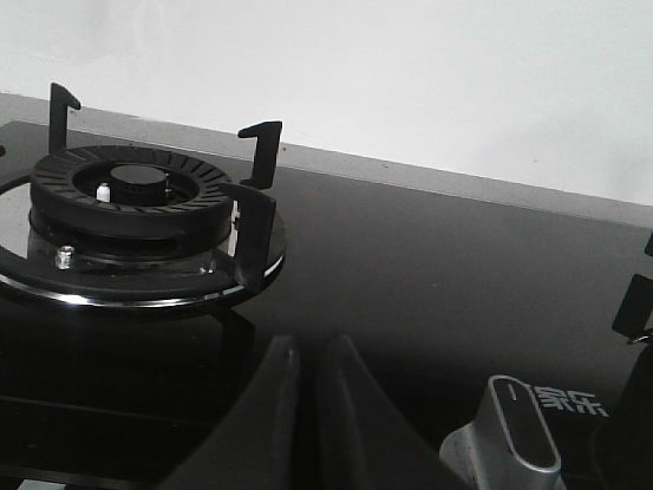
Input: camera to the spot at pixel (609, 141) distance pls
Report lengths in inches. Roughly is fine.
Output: It's roughly 24 in from the lens.
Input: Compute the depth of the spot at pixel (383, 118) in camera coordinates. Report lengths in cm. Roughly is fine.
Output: It's about 58 cm away.
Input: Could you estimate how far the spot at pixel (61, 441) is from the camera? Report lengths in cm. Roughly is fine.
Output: Around 20 cm.
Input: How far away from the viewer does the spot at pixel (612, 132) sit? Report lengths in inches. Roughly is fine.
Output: 24 in from the camera.
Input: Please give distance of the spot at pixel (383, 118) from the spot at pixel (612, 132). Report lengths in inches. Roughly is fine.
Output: roughly 9 in
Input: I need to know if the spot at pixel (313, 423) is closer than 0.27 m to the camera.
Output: yes
